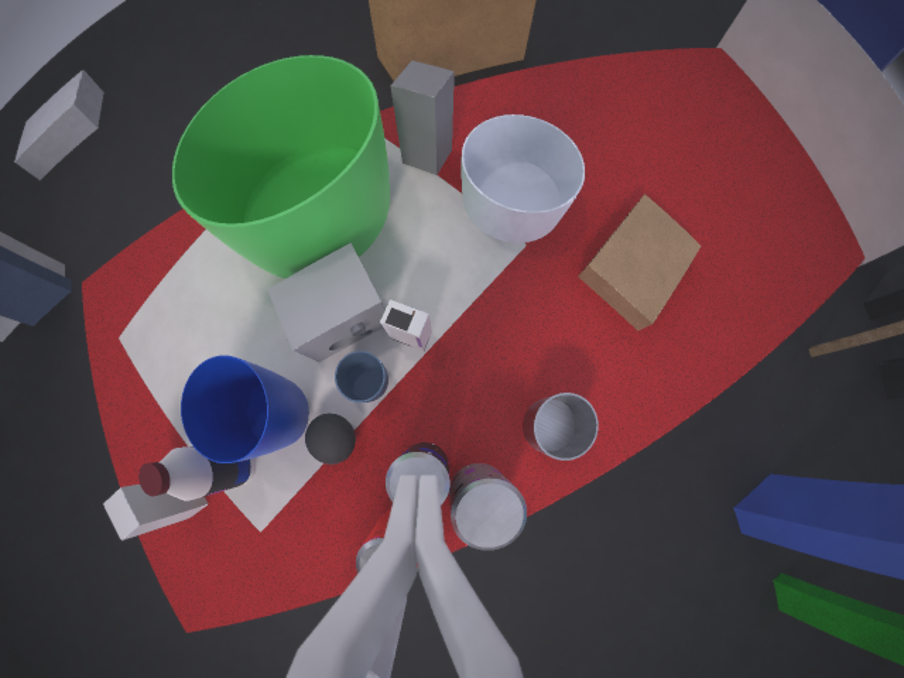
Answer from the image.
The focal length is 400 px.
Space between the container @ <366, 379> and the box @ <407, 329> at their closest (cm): 2.9
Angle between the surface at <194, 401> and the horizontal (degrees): 89
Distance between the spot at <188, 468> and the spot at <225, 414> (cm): 10.0
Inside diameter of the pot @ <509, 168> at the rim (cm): 14.1
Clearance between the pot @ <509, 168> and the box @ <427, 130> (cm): 3.5
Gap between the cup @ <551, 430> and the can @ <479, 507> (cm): 4.5
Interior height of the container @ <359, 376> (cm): 4.5
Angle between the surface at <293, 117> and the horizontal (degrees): 87
